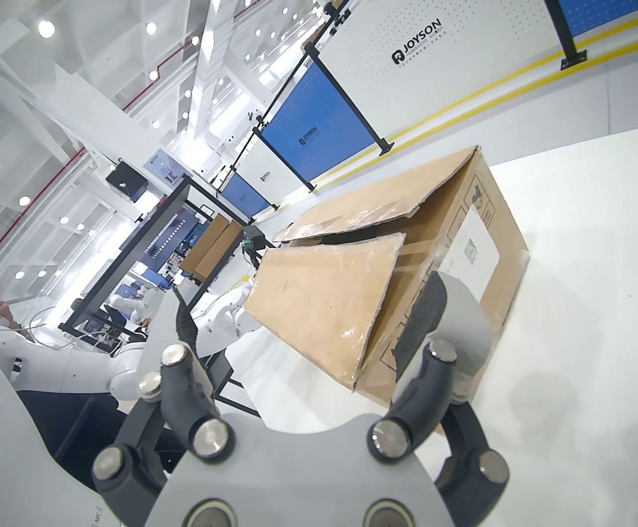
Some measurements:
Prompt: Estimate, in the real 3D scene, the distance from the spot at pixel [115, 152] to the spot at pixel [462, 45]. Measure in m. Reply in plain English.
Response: 4.39 metres or so.

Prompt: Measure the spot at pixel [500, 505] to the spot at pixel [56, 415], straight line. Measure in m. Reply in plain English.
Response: That's roughly 1.05 metres.

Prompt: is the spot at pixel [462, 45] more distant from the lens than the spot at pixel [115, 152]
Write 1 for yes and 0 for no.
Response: 0

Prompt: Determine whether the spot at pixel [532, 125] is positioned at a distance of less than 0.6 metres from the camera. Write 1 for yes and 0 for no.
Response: 0

